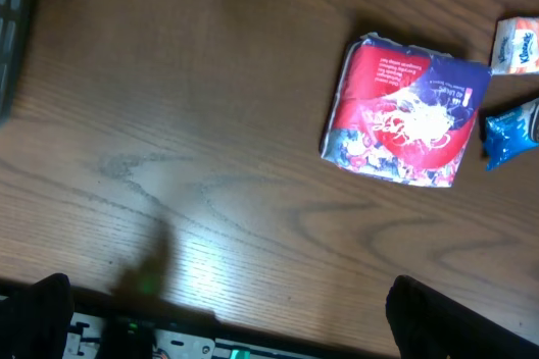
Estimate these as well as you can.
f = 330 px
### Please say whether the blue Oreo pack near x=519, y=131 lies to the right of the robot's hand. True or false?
true

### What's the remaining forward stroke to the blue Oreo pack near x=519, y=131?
0.264 meters

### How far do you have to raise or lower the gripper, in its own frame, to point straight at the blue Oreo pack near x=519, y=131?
down: 0.038 meters

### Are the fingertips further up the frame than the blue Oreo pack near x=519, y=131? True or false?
false

